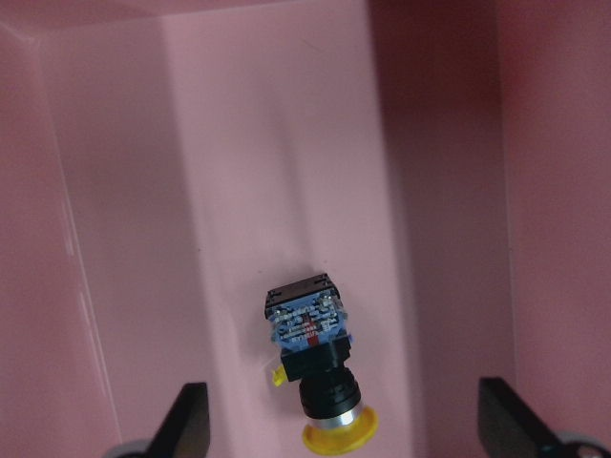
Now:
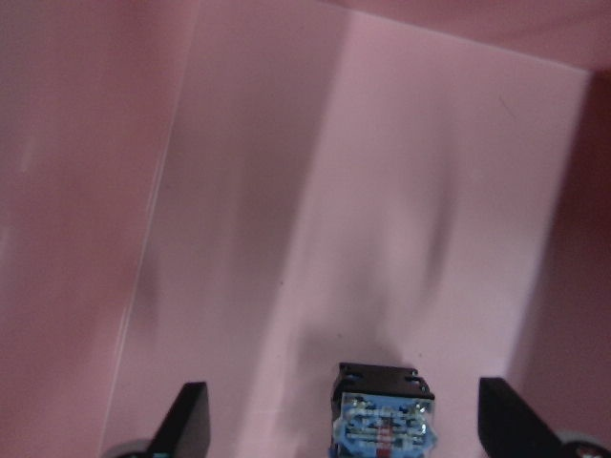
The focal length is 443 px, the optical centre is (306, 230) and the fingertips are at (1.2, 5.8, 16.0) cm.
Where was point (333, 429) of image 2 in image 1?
[271, 338]
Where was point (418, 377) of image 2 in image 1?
[325, 277]
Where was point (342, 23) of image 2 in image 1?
[156, 29]
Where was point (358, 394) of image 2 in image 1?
[277, 306]
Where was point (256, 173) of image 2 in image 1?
[142, 175]
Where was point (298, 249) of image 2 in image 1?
[200, 219]
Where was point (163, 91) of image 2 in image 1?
[40, 141]
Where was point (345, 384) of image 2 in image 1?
[267, 302]
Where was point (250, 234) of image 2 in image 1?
[159, 222]
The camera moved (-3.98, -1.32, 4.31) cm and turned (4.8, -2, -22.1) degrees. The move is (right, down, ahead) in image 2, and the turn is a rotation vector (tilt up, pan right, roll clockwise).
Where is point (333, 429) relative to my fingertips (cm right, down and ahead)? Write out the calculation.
In image 1: (271, 338)
Lens distortion: small
Corrected for the turn = (271, 338) rotated by (-4.8, 2, 22.1) degrees = (240, 358)
Disparity in x = 240 - 333 = -93 px
Pixels from centre = 240 - 306 = -66 px
Depth = (focal length * move right - pixels from centre * move ahead) / disparity = (443 * (-3.98) - (-66) * 4.31) / (-93) = (-1763.14 - (-284.46)) / (-93) = -1478.68 / (-93) = 15.9 cm
Right of the camera = (x - centre x) * depth / focal length = (333 - 306) * 15.9 / 443 = 1.0 cm
Down from the camera = (y - centre y) * depth / focal length = (429 - 230) * 15.9 / 443 = 7.1 cm
Offset = (right, down, depth) - fingertips = (1.0, 7.1, 15.9) - (1.2, 5.8, 16.0) = (-0.2, 1.3, -0.1) cm
Between the fingers? maybe
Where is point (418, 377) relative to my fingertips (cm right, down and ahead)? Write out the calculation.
In image 1: (325, 277)
Lens distortion: small
Corrected for the turn = (325, 277) rotated by (-4.8, 2, 22.1) degrees = (314, 321)
Disparity in x = 314 - 418 = -104 px
Pixels from centre = 314 - 306 = 8 px
Depth = (focal length * move right - pixels from centre * move ahead) / disparity = (443 * (-3.98) - 8 * 4.31) / (-104) = (-1763.14 - 34.48) / (-104) = -1797.62 / (-104) = 17.3 cm
Right of the camera = (x - centre x) * depth / focal length = (418 - 306) * 17.3 / 443 = 4.4 cm
Down from the camera = (y - centre y) * depth / focal length = (377 - 230) * 17.3 / 443 = 5.7 cm
Offset = (right, down, depth) - fingertips = (4.4, 5.7, 17.3) - (1.2, 5.8, 16.0) = (3.2, -0.1, 1.3) cm
Between the fingers? maybe
